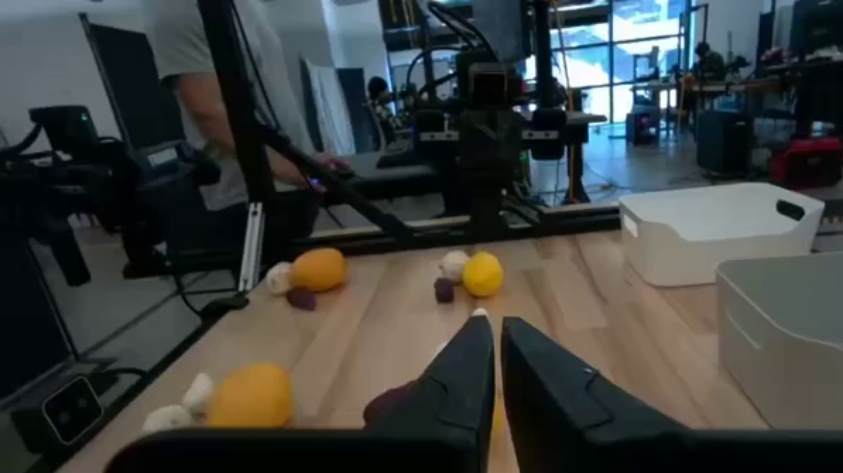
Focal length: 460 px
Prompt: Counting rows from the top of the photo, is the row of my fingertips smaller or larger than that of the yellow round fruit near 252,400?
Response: Smaller.

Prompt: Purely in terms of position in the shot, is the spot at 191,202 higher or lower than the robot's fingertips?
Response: Higher.

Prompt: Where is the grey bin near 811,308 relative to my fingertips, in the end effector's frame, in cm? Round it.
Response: Right by 29 centimeters; down by 12 centimeters; forward by 25 centimeters.

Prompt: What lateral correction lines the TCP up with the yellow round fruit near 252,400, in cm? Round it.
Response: Left by 16 centimeters.

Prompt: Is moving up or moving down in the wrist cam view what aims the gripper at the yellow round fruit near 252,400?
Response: Down.

